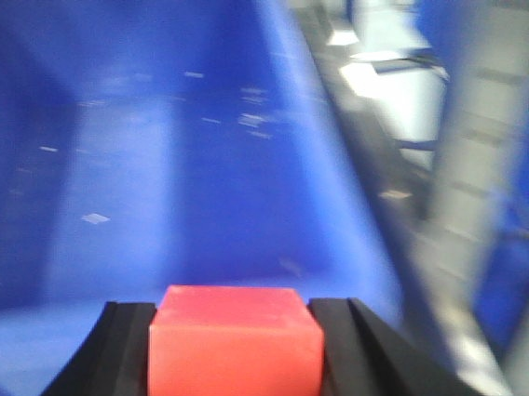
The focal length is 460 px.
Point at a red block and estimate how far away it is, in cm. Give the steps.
Location: (232, 376)
Edge pixels: (148, 366), (323, 366)
Apparent size = 323 - 148 = 175 px
Physical size: about 3.4 cm
Depth = focal length * physical size / apparent size = 460 * 3.4 / 175 = 8.9 cm
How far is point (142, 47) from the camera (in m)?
0.59
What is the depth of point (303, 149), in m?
0.30
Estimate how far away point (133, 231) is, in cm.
48.4
